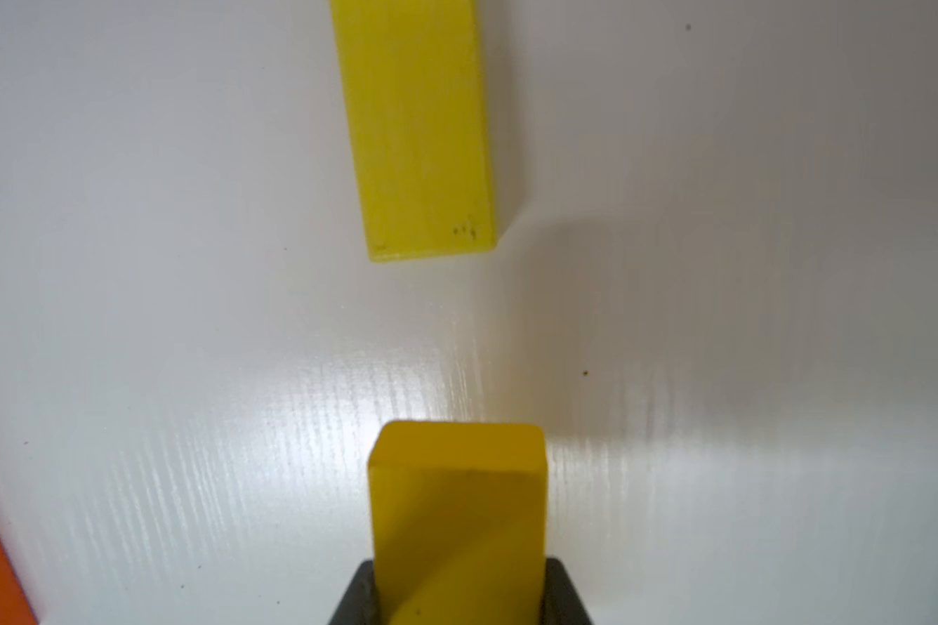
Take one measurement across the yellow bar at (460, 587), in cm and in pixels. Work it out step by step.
Actual size ≈ 2.9 cm
Endpoints: (377, 587), (542, 587)
Size in the image = 542 - 377 = 165 px
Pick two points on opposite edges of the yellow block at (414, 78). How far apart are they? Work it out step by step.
Actual size ≈ 2.8 cm
Endpoints: (343, 86), (481, 71)
Size in the image = √((481 - 343)² + (86 - 71)²) = 139 px
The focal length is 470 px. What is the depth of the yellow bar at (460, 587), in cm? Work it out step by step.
Distance = focal length × actual size / size in the image = 470 × 2.9 / 165 = 8.3 cm
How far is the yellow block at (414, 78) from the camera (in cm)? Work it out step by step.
Distance = focal length × actual size / size in the image = 470 × 2.8 / 139 = 9.5 cm
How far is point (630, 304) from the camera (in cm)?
12.0
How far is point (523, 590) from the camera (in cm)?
8.2
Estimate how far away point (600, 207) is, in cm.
11.4
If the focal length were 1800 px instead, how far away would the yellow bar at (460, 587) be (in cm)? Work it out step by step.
Distance = focal length × actual size / size in the image = 1800 × 2.9 / 165 = 31.6 cm
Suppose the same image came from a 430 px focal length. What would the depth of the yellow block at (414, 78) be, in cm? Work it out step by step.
Distance = focal length × actual size / size in the image = 430 × 2.8 / 139 = 8.7 cm
